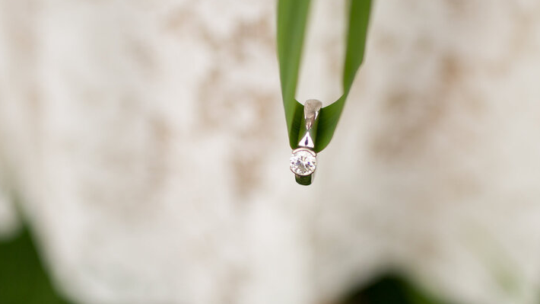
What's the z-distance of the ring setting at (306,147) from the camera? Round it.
8in

